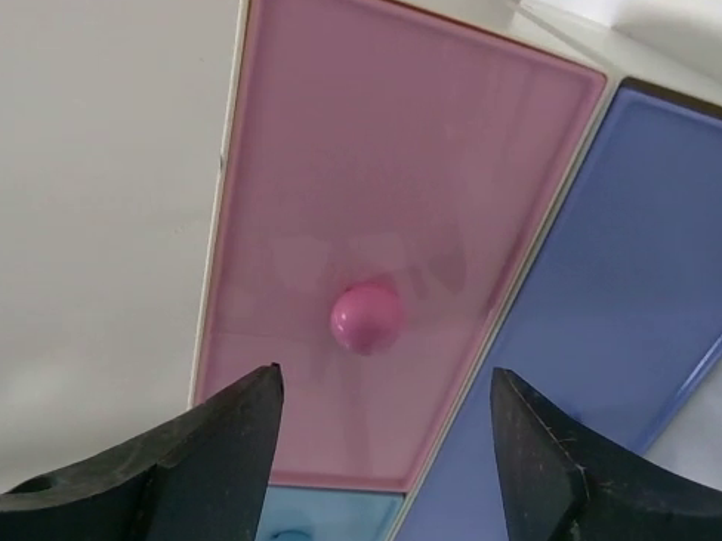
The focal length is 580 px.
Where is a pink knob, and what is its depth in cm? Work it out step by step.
Position in the image: (369, 309)
Opposite edges: (332, 327), (402, 309)
Apparent span = sqrt((402 - 332)**2 + (327 - 309)**2) = 72 px
Actual span ~ 1.9 cm
Depth = focal length * actual span / apparent span = 580 * 1.9 / 72 = 15.3 cm
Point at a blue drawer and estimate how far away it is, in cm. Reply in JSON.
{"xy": [691, 212], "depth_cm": 15.2}
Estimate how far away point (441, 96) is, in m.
0.126
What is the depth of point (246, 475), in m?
0.116
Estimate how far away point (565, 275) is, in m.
0.158
